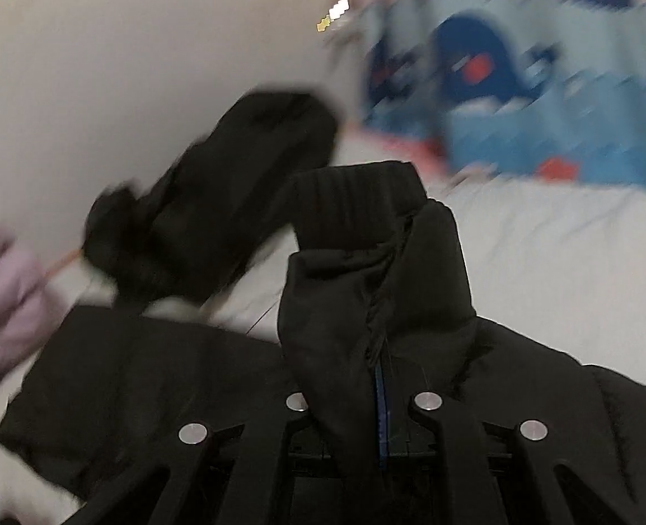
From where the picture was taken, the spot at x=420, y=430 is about 0.072 m away.
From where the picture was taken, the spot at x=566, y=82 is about 0.557 m away.
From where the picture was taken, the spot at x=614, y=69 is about 0.474 m away.
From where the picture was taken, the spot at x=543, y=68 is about 0.570 m away.
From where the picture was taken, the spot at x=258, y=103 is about 0.648 m away.
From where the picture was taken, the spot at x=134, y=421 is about 0.223 m away.
